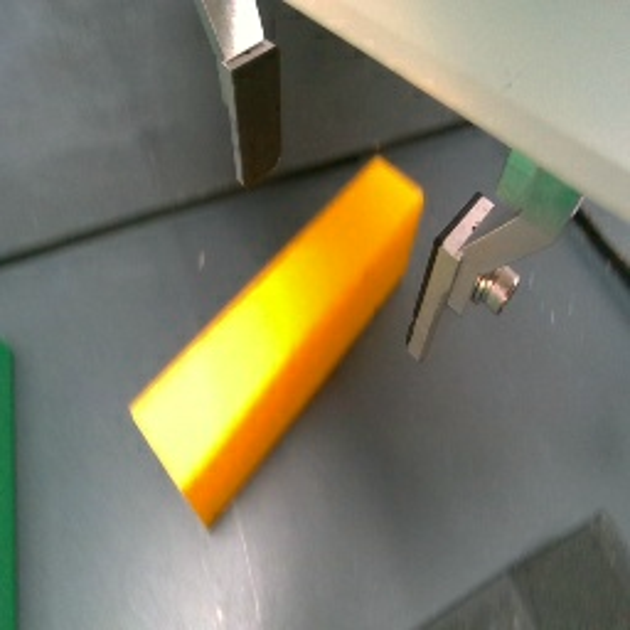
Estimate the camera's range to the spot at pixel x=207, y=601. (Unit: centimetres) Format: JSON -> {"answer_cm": 15.7}
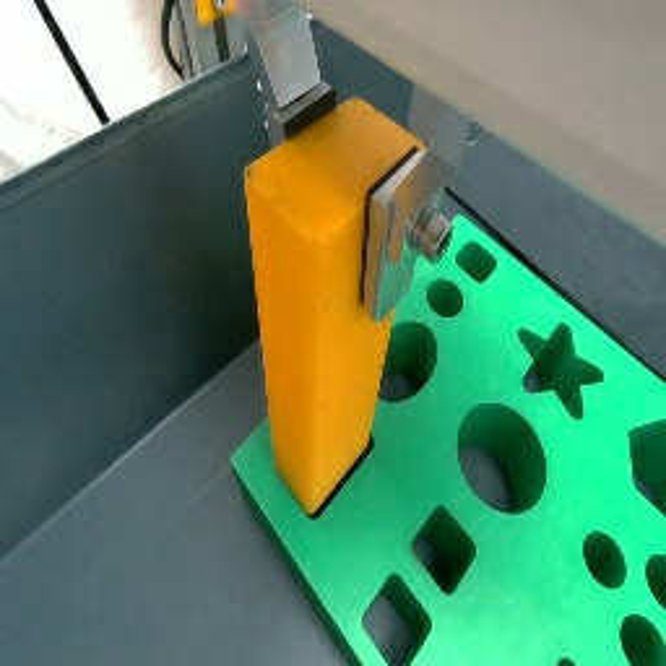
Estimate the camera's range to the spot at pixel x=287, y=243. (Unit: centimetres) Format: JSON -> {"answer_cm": 11.7}
